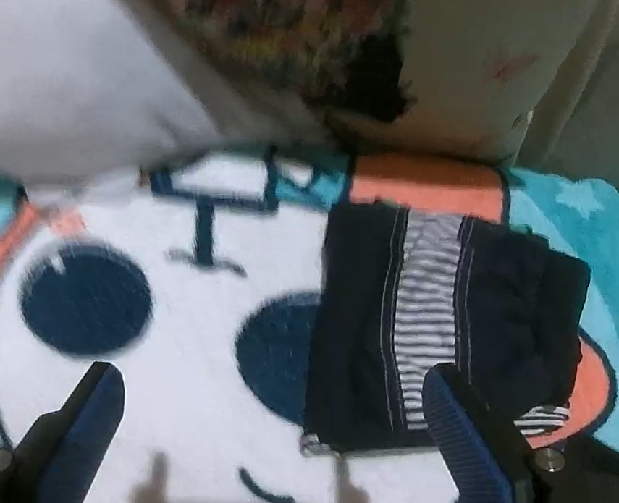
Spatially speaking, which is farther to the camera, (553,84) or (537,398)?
(553,84)

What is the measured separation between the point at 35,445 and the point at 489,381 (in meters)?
0.205

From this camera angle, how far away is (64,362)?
22.7 centimetres

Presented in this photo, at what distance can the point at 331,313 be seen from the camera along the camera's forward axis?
0.810ft

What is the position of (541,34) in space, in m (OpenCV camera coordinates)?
(0.145, -0.131, 0.222)

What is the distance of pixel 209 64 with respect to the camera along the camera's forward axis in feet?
0.951

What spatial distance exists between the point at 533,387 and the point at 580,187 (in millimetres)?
245

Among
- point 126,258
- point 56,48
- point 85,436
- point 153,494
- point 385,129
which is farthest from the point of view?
point 385,129

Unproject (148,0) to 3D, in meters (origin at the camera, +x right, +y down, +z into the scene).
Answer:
(-0.106, -0.170, 0.251)

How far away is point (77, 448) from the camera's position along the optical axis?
80 mm

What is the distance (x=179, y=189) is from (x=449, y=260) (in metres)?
0.196

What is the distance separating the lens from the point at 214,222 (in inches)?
11.88

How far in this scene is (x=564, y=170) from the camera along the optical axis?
37.8 cm

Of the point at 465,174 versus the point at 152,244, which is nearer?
the point at 152,244

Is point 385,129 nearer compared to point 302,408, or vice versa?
point 302,408

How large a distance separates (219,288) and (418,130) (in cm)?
18.6

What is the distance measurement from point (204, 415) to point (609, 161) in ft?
1.399

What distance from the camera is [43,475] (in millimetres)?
65

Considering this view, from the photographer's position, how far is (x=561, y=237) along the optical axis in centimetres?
31.8

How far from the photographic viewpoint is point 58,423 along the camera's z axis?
80mm

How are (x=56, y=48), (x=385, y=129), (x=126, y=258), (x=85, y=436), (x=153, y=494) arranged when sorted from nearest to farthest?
(x=85, y=436)
(x=153, y=494)
(x=56, y=48)
(x=126, y=258)
(x=385, y=129)

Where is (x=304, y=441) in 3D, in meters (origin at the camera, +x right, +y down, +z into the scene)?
(-0.001, 0.097, 0.214)

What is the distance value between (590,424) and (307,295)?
20.4 centimetres
